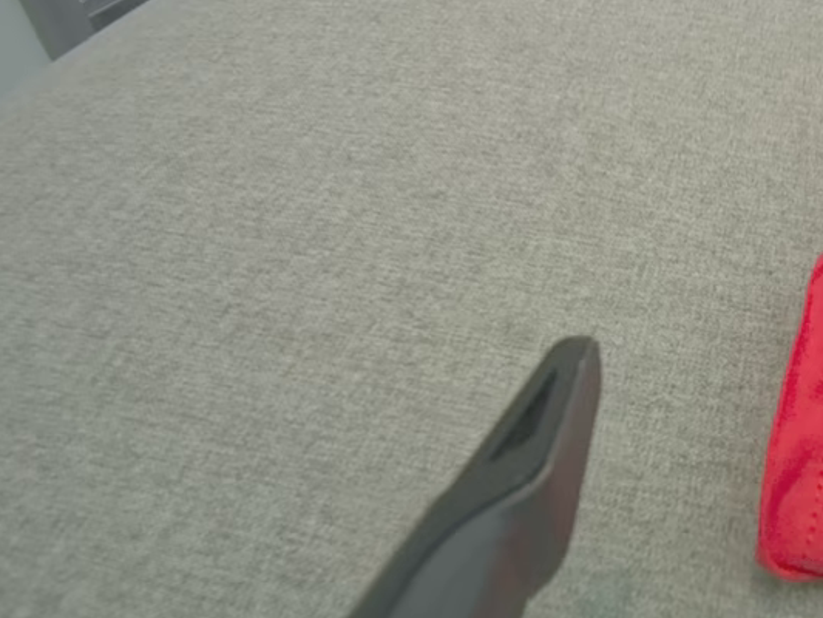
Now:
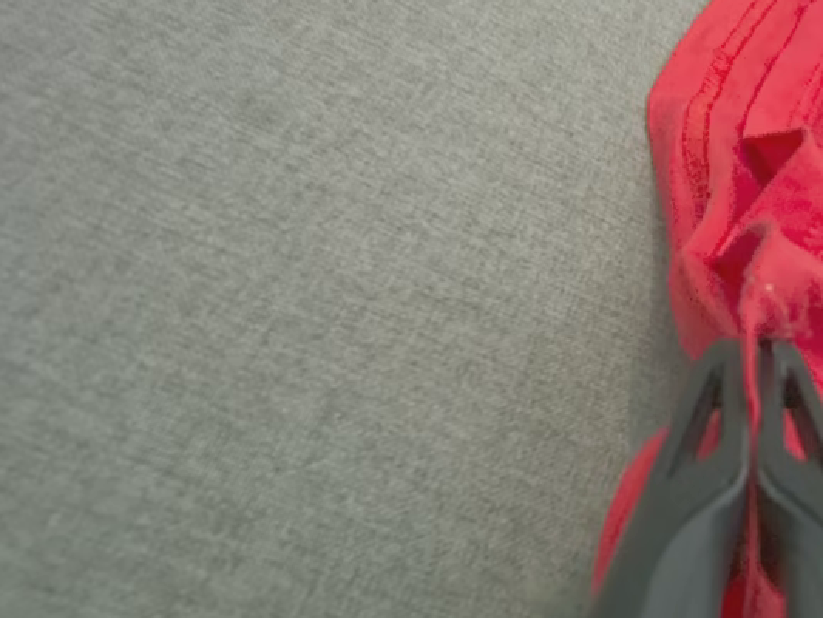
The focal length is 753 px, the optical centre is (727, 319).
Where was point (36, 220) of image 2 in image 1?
[379, 475]
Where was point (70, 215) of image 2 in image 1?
[402, 464]
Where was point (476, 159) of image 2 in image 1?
[696, 324]
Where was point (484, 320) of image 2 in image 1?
[736, 476]
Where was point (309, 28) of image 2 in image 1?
[538, 246]
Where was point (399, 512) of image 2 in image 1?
out of view
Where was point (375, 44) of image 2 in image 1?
[591, 242]
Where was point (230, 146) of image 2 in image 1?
[503, 371]
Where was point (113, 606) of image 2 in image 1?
out of view
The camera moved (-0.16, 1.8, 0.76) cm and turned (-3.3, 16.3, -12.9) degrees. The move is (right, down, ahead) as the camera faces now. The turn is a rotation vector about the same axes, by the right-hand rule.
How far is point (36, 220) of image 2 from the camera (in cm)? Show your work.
Match in image 1: (379, 475)
Lens distortion: too large to triangulate
Depth ≈ 11.4 cm
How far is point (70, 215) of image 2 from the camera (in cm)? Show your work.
Match in image 1: (402, 464)
Lens distortion: too large to triangulate
Depth ≈ 11.7 cm
